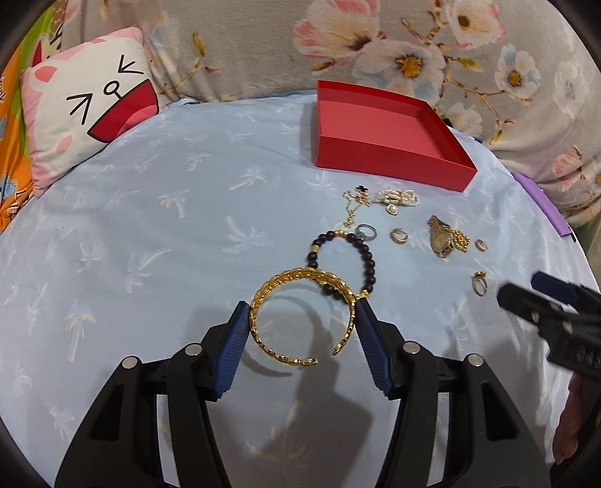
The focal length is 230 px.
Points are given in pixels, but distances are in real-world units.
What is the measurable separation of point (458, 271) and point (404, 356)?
170 millimetres

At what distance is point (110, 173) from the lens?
0.837 feet

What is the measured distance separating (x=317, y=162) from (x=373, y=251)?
0.147m

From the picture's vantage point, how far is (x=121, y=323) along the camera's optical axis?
125 millimetres

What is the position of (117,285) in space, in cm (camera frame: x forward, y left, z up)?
(14.4, 15.2, -3.5)

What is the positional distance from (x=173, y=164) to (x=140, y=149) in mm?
122

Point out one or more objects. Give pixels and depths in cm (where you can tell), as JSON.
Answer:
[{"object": "gold watch", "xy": [443, 237], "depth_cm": 19.9}, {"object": "bead bracelet", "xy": [344, 263]}, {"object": "gold bangle", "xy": [297, 297]}, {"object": "floral blanket", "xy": [263, 45]}, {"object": "red box", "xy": [387, 131], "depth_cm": 36.2}, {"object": "thin gold chain", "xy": [355, 205]}]

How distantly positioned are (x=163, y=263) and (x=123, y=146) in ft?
1.093

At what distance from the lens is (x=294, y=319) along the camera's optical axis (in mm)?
149

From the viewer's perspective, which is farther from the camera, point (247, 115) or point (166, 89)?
point (166, 89)

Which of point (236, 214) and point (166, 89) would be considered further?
point (166, 89)

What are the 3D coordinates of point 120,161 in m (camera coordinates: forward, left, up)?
(0.279, 0.299, 0.136)

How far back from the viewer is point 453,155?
31.0 cm

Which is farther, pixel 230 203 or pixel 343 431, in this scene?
pixel 230 203

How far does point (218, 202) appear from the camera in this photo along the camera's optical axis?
0.223 m

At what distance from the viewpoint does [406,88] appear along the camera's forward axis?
0.415 m

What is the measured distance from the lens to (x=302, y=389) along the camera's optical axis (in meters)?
0.117

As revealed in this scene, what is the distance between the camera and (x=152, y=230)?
18.8 cm
